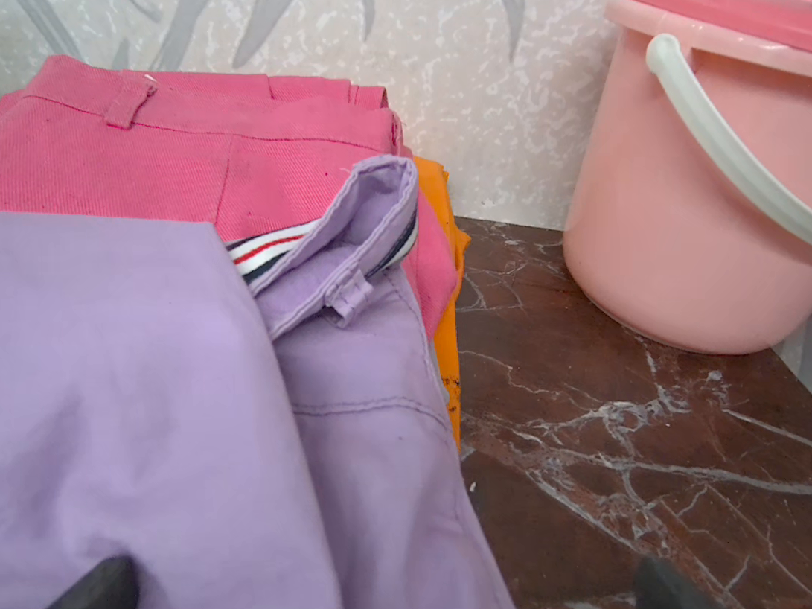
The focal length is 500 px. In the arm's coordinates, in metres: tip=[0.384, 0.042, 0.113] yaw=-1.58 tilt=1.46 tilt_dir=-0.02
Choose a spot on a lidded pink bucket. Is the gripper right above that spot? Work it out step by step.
Lidded pink bucket: at (764, 194)
Spot straight below the gripper: below the image
Gap right in the image ~ 0.191 m
Gap up in the image ~ 0.188 m
Image right, in the arm's axes = (cos(yaw), sin(yaw)) = (cos(-1.58), sin(-1.58)) = (-0.009, -1.000)
Image up, in the arm's axes = (-sin(yaw), cos(yaw)) = (1.000, -0.009)
Move = gap right * image right + gap up * image up = 0.191 * (-0.009, -1.000) + 0.188 * (1.000, -0.009) = (0.186, -0.193) m
Target = tip + move = (0.384, 0.042) + (0.186, -0.193) = (0.570, -0.151) m
Length of the move = sqrt(0.186**2 + (-0.193)**2) = 0.268 m
Lined up (within 0.02 m)? 0.268 >= 0.02, so no
